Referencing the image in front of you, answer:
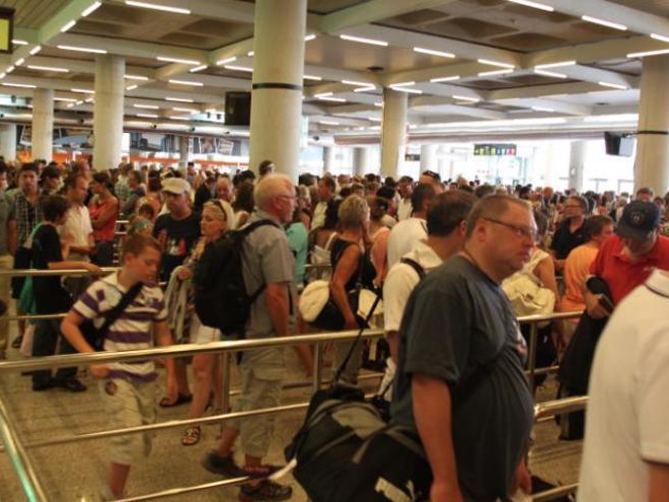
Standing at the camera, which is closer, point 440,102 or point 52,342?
point 52,342

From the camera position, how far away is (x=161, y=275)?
624cm

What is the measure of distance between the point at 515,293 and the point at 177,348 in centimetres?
296

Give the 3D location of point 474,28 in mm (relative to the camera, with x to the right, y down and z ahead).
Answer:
(3029, -4808, 15627)

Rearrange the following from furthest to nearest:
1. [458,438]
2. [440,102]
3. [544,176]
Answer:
[544,176] > [440,102] > [458,438]

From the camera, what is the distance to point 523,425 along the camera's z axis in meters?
2.29

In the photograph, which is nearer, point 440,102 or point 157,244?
point 157,244

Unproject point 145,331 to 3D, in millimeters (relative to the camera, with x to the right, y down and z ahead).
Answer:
(-1016, 430, 3773)

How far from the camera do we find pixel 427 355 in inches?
83.0

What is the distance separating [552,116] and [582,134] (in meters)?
6.73

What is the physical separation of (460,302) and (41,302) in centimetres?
487

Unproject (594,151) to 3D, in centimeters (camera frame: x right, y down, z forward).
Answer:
(1850, -709, 5199)

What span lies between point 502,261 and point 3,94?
38.0 m

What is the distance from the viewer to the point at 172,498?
4.11m

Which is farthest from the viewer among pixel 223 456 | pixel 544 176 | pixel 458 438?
pixel 544 176

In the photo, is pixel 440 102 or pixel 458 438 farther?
pixel 440 102

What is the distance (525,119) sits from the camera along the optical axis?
3488 centimetres

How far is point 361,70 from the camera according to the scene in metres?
23.1

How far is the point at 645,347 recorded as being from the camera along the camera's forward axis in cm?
154

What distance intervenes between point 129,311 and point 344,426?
5.91 ft

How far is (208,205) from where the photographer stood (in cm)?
487

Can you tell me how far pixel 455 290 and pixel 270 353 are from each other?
2164 millimetres

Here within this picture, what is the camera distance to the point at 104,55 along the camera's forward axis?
20055 millimetres
